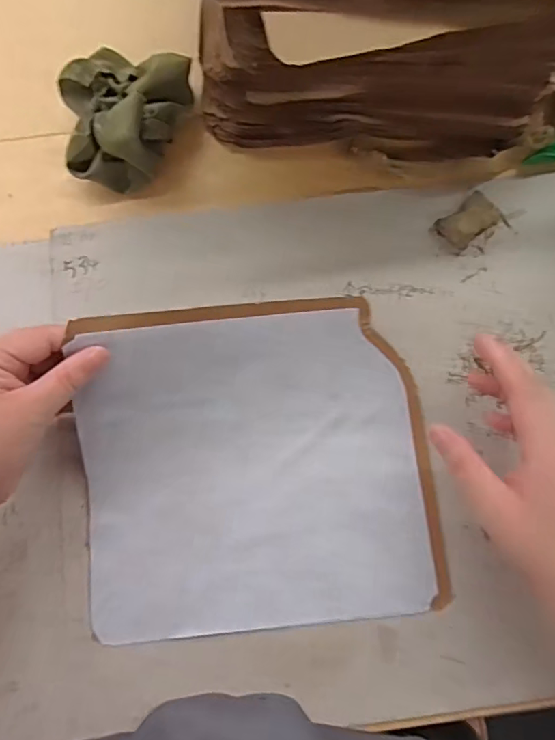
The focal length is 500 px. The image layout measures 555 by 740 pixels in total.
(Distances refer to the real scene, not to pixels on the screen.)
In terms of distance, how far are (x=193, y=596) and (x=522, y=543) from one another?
203 millimetres

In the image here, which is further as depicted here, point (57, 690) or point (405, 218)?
point (405, 218)

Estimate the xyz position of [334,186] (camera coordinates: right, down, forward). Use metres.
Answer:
(0.045, -0.144, 0.391)

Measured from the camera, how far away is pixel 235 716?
244mm

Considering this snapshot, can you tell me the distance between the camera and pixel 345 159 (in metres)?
0.393

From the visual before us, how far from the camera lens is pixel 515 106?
0.371 m

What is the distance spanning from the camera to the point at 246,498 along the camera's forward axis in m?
0.336

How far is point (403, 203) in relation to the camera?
0.389m

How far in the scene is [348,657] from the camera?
327 mm

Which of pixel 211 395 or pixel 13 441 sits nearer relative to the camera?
pixel 13 441

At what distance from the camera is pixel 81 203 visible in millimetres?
386

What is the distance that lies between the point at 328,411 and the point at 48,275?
0.769 feet

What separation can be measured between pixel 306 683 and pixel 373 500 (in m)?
0.124

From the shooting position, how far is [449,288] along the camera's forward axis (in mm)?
385

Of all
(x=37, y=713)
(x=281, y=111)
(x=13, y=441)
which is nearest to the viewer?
(x=13, y=441)

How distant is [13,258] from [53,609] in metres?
0.257

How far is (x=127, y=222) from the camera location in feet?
1.272

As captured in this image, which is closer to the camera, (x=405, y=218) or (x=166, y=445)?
(x=166, y=445)

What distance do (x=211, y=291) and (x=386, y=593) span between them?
247 mm

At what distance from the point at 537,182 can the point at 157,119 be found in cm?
30.0

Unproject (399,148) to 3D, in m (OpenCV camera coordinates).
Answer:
(0.097, -0.177, 0.402)

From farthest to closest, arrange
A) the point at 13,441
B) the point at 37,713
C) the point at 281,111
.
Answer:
the point at 281,111 → the point at 37,713 → the point at 13,441

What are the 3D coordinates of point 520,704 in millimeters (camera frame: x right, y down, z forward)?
(155, 214, 327)
